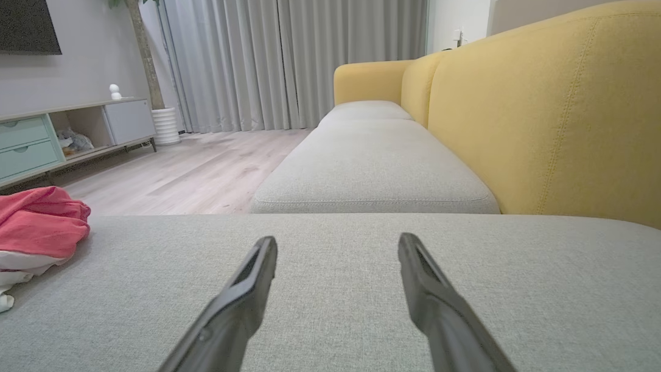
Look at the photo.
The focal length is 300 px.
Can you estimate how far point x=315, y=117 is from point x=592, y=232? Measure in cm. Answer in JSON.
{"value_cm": 355.8}
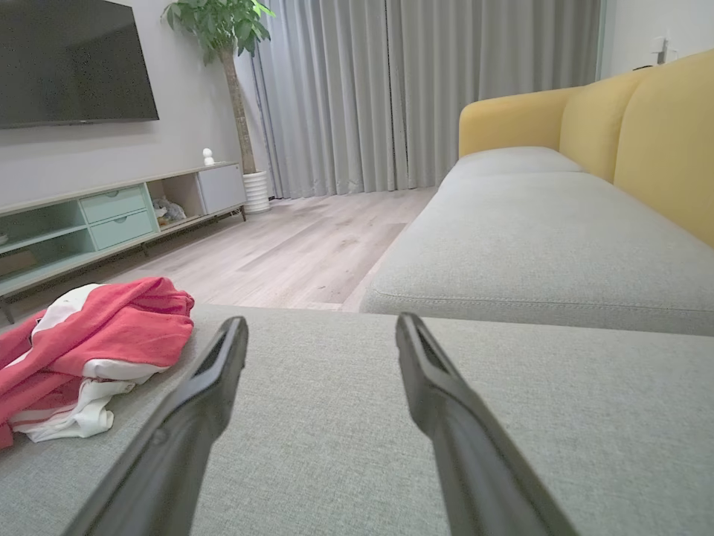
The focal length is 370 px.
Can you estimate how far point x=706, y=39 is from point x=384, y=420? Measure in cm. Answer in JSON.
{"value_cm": 192.2}
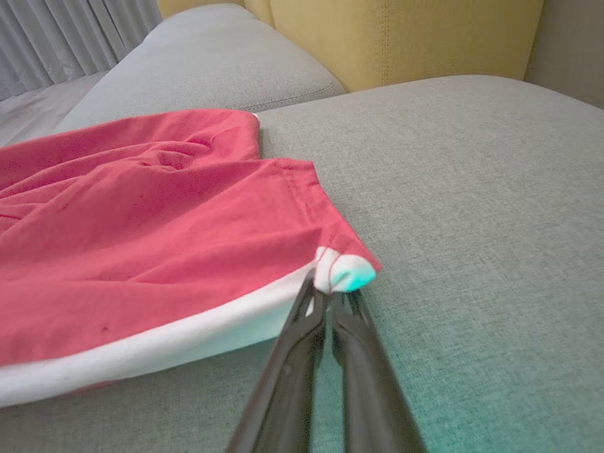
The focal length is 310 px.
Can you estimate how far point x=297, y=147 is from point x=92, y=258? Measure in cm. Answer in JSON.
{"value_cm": 16.6}
